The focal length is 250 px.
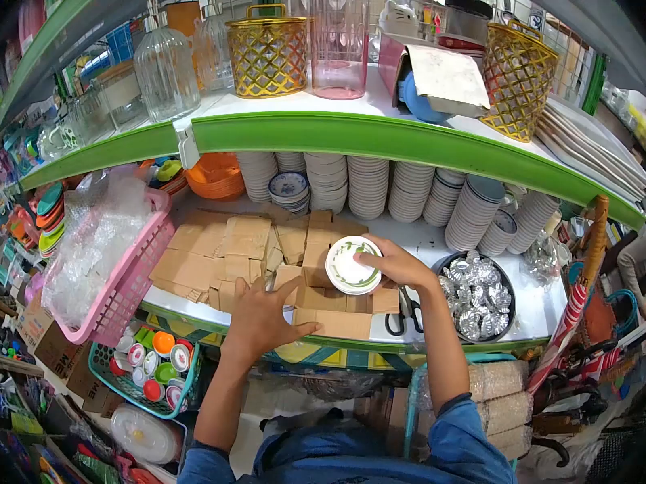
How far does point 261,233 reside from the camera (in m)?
0.469

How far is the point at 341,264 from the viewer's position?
0.393m

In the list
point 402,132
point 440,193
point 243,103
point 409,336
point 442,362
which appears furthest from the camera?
point 440,193

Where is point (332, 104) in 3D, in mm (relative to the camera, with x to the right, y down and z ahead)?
(10, -145, 233)

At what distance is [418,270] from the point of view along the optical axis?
1.145 ft

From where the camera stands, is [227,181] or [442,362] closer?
[442,362]

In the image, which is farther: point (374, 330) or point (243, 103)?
point (374, 330)

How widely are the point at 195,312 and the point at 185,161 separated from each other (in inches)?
13.74

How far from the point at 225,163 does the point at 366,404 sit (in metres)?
1.026

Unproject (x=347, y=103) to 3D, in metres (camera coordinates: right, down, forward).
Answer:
(0.026, -0.149, 0.236)

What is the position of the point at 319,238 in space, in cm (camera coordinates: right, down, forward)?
(-0.7, -0.7, 49.8)

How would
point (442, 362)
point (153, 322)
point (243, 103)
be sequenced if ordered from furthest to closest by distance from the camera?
point (153, 322)
point (442, 362)
point (243, 103)

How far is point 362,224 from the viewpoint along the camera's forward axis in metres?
0.582

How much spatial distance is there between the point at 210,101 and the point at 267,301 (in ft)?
0.959

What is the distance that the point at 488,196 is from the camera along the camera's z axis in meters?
0.409

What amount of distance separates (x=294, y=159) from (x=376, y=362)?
0.542m

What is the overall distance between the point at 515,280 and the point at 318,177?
0.566 metres

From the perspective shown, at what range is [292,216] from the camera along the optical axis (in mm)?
556

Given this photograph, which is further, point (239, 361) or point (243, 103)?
point (239, 361)

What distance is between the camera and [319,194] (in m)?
0.550

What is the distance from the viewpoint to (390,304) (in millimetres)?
385

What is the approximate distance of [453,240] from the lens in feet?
1.723

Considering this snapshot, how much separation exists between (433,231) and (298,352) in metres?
0.444
